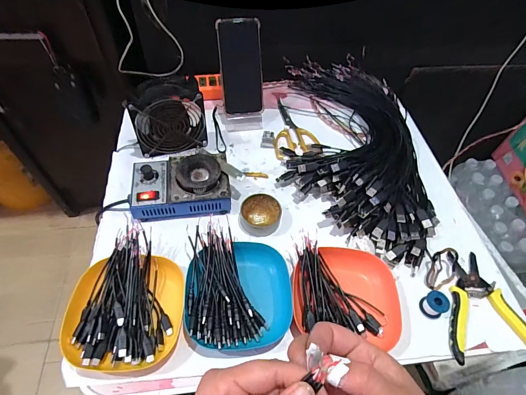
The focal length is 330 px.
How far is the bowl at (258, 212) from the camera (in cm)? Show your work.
Edge pixels: (260, 193), (260, 236)
Real size across the line of sight: about 6.9 cm
Apparent size = 236 - 193 = 43 px
Depth = focal length * real size / apparent size = 330 * 6.9 / 43 = 53.0 cm
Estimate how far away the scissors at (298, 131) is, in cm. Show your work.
Edge pixels: (280, 97), (280, 160)
Real size across the line of sight: about 12.7 cm
Apparent size = 160 - 97 = 63 px
Depth = focal length * real size / apparent size = 330 * 12.7 / 63 = 66.5 cm
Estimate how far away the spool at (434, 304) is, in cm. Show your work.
Edge pixels: (423, 314), (445, 295)
Real size across the line of sight: about 4.0 cm
Apparent size = sqrt((445 - 423)^2 + (314 - 295)^2) = 29 px
Depth = focal length * real size / apparent size = 330 * 4.0 / 29 = 45.5 cm
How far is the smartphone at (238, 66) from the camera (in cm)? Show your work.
Edge pixels: (236, 17), (241, 115)
Real size across the line of sight: about 18.2 cm
Apparent size = sqrt((241 - 236)^2 + (115 - 17)^2) = 98 px
Depth = focal length * real size / apparent size = 330 * 18.2 / 98 = 61.3 cm
